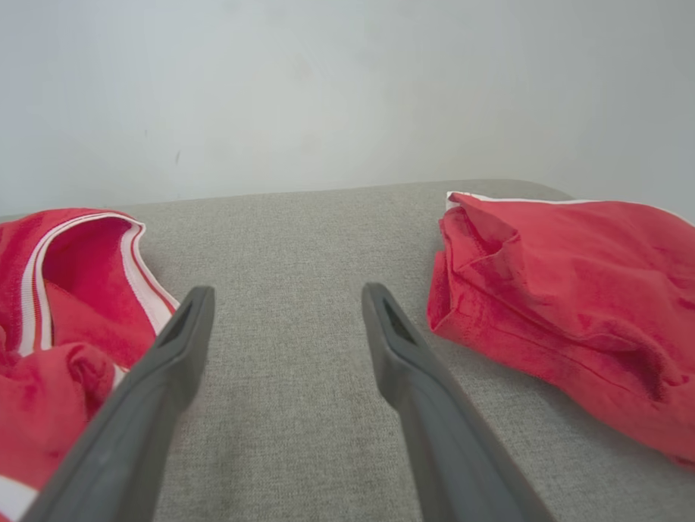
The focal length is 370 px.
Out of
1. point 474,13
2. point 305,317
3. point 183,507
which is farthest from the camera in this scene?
point 474,13

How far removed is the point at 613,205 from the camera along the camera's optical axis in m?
0.21

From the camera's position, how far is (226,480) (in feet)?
0.44

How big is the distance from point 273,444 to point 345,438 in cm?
2.9

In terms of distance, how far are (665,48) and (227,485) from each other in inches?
22.51

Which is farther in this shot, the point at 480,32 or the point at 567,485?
the point at 480,32

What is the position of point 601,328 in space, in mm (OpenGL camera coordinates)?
(98, -26, -156)

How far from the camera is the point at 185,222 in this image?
0.29 meters

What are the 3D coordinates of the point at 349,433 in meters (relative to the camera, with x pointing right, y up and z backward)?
(0.000, -0.070, -0.154)

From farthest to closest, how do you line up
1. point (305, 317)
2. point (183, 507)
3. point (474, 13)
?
1. point (474, 13)
2. point (305, 317)
3. point (183, 507)

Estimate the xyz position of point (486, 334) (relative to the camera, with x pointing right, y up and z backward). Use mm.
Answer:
(59, -31, -168)

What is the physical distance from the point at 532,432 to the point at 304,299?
0.12 metres

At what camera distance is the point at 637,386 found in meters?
0.15

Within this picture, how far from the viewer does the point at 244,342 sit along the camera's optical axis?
0.19 meters

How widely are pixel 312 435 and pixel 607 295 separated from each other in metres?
0.13

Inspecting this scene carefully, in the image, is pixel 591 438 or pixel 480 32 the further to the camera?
pixel 480 32

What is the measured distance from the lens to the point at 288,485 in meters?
0.14

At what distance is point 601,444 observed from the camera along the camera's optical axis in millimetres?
160

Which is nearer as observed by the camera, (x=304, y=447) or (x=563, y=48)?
(x=304, y=447)

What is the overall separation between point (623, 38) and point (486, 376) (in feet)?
1.44

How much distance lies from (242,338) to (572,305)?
14.8cm

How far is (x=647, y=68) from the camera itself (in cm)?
43.6

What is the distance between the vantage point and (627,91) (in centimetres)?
45.3
